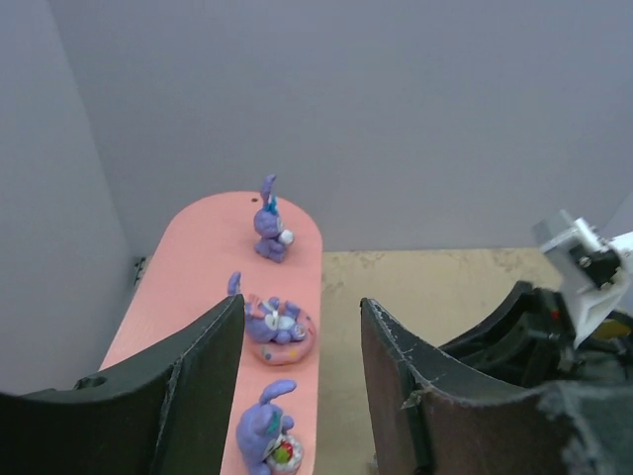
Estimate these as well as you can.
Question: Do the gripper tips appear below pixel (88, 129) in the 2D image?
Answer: yes

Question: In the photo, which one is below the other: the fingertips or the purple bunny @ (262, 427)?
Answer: the purple bunny @ (262, 427)

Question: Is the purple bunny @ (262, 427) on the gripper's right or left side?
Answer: left

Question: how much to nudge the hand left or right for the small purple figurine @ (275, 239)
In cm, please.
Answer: left 4.1 centimeters

